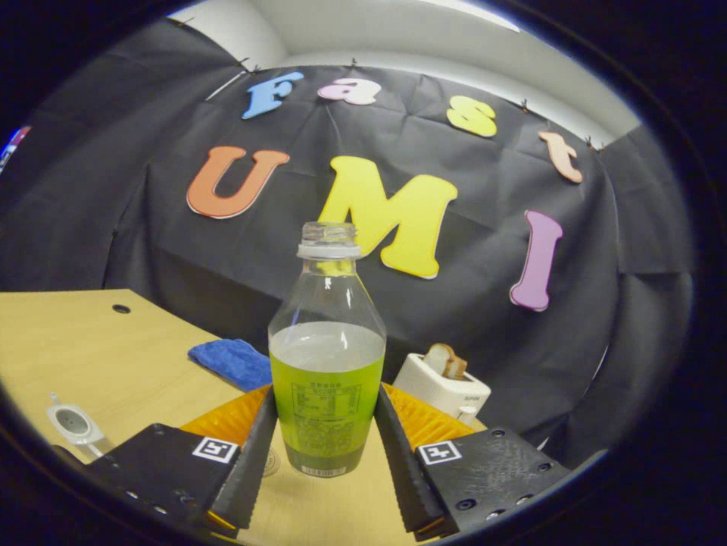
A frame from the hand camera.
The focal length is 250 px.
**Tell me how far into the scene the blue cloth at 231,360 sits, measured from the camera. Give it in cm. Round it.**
39 cm

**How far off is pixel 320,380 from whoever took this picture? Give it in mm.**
96 mm

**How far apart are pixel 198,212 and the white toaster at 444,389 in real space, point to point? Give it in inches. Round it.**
31 in

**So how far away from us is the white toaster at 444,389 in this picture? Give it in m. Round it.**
0.33 m

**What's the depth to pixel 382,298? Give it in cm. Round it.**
55 cm

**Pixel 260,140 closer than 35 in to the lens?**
Yes

